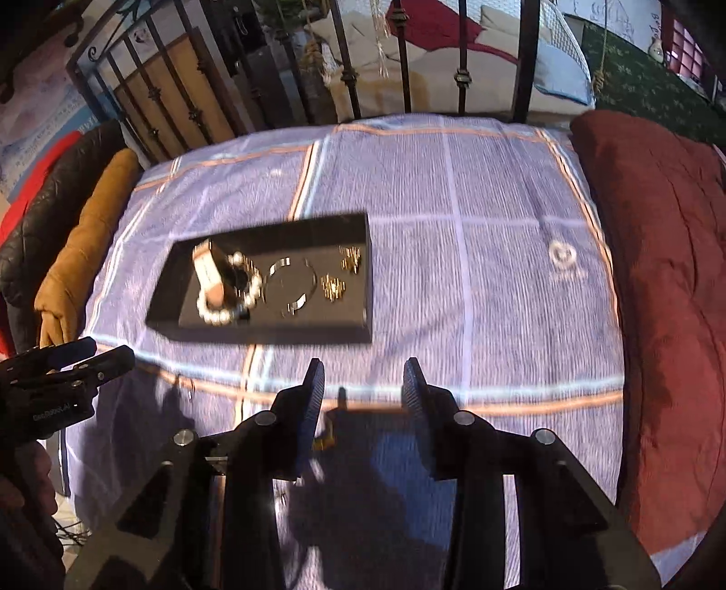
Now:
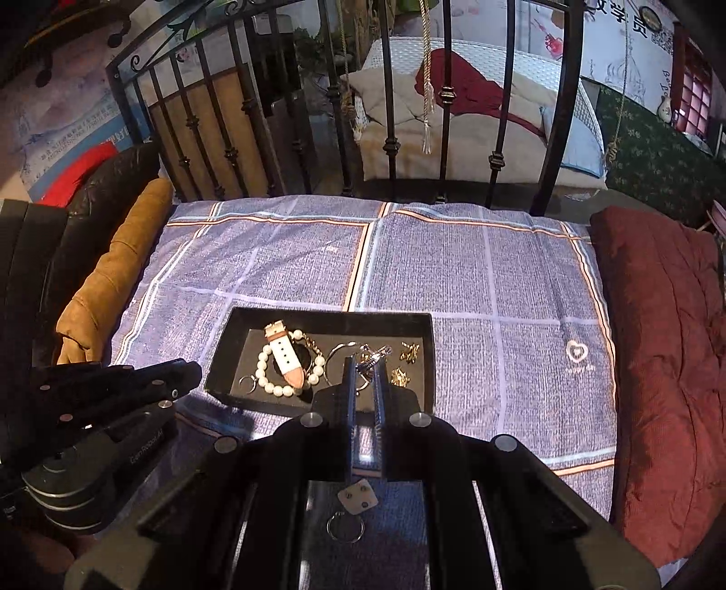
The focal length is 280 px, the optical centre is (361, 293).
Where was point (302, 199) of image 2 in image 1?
[254, 136]
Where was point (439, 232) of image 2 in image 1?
[393, 142]
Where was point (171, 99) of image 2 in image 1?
[132, 79]
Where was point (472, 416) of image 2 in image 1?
[427, 329]
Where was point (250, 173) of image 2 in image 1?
[216, 130]
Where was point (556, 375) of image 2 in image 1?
[539, 282]
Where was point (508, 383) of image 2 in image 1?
[475, 290]
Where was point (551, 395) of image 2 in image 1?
[533, 306]
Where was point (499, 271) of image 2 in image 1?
[461, 173]
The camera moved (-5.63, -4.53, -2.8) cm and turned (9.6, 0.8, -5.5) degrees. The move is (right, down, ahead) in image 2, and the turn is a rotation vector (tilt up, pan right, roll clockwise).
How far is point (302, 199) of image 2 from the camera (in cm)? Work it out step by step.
Same point in image 1: (254, 136)
Lens distortion: too large to triangulate
Depth by eye ≈ 44.5 cm
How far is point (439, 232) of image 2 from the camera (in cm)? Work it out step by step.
Same point in image 1: (393, 142)
Lens distortion: too large to triangulate
Depth by eye ≈ 36.1 cm
